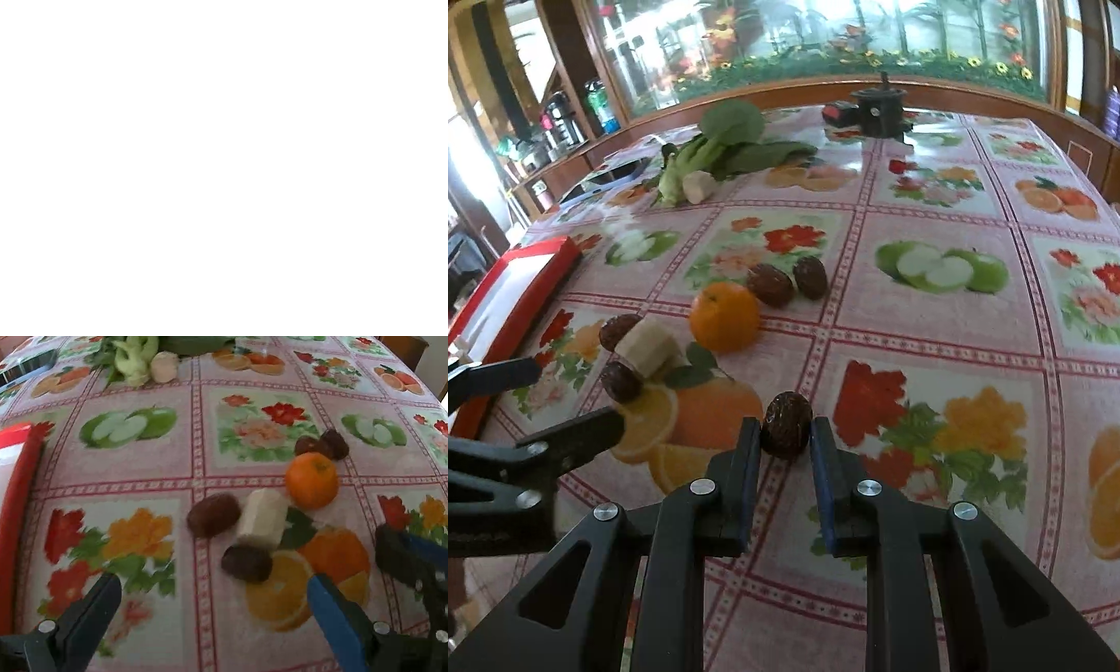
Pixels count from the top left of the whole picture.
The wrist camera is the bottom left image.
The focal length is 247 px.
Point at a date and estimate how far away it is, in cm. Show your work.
Location: (246, 562)
Endpoints: (221, 558), (272, 568)
Size in the image = √((272 − 221)² + (568 − 558)²) = 52 px
Physical size ≈ 2.7 cm
Depth = focal length × physical size ÷ size in the image = 247 × 2.7 ÷ 52 = 12.8 cm
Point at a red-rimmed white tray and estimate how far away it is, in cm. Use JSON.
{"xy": [17, 486], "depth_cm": 12.7}
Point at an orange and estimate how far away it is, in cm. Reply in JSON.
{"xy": [312, 480], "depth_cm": 13.5}
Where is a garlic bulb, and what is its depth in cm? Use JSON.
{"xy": [164, 366], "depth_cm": 20.6}
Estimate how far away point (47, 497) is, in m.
0.153
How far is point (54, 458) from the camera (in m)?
0.172
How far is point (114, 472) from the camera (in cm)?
16.5
